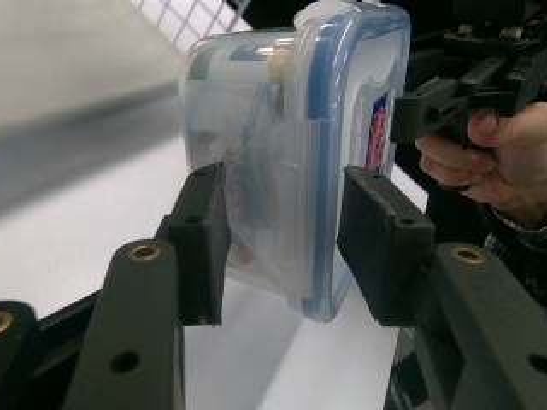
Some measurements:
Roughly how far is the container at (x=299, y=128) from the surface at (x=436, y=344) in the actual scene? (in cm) about 6.5 cm
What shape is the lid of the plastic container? Rectangular with rounded corners
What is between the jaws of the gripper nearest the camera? A clear plastic container with a blue-rimmed lid is between the jaws.
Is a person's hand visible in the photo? Yes, on the right side
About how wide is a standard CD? A standard CD is about 12 centimetres across.
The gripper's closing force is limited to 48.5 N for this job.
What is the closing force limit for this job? 48.5 N
